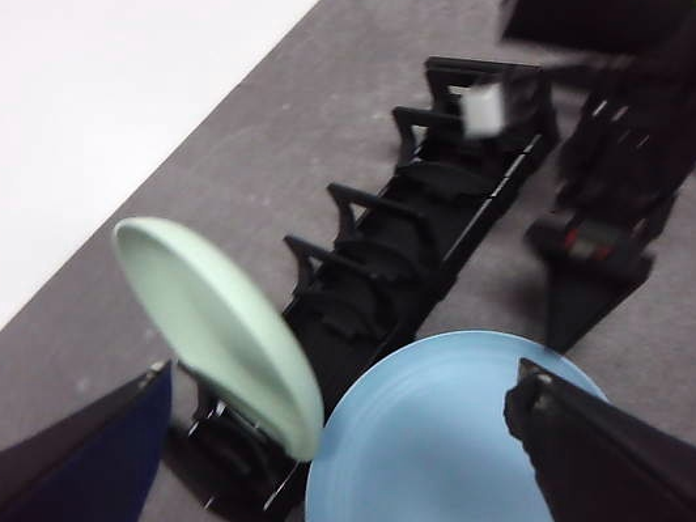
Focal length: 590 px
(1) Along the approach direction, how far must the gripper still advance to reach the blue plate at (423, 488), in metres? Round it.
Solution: About 0.20 metres
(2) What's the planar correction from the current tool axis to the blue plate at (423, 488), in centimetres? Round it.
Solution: 5 centimetres to the right, then 21 centimetres down
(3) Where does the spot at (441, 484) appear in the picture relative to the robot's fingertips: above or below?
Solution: Below
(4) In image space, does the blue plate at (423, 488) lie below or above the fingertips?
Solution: Below
